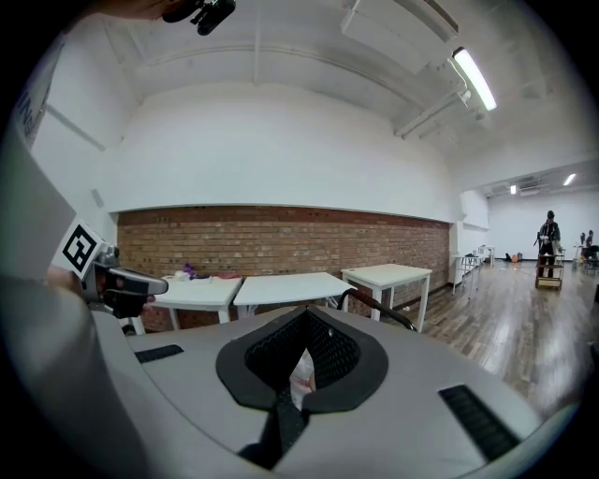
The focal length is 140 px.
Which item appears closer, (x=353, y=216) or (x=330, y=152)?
(x=330, y=152)

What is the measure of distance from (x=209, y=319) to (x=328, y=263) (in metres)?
1.380

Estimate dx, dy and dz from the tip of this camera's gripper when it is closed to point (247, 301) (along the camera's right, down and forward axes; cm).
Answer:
(-32.5, 30.4, 61.8)

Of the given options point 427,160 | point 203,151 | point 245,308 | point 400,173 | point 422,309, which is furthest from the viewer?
point 427,160

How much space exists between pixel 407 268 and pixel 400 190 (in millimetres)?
1011

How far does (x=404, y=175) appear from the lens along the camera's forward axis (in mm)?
1678

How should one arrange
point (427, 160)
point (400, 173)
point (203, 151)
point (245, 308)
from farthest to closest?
point (427, 160)
point (400, 173)
point (203, 151)
point (245, 308)

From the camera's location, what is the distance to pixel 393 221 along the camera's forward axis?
1.762 m

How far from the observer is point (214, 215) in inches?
47.26

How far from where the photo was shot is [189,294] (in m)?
0.715

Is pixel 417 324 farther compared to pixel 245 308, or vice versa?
pixel 417 324

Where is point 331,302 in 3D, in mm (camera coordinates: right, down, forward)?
(229, 586, 1215)

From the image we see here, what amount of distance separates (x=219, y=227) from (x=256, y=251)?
0.423 metres

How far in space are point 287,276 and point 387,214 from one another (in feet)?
4.896

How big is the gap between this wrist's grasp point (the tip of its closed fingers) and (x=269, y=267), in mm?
1287

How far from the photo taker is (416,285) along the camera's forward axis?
1.889 meters

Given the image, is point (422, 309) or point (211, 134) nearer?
point (211, 134)

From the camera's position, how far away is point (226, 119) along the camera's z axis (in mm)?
1066

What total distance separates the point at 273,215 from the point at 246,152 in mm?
654

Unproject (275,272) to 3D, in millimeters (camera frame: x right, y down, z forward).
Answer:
(-301, 335, 1340)

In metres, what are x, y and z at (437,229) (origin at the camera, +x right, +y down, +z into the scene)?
(2.472, -0.166, 2.109)

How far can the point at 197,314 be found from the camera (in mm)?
1115

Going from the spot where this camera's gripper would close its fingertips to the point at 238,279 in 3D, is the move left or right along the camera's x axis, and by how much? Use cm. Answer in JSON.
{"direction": "left", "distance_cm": 59.2}

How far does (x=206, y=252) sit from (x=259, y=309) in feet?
2.472

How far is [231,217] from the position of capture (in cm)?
124.4

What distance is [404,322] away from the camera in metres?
0.362

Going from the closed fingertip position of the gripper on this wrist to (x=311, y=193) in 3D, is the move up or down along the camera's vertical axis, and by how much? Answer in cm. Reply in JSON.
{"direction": "up", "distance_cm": 48.3}
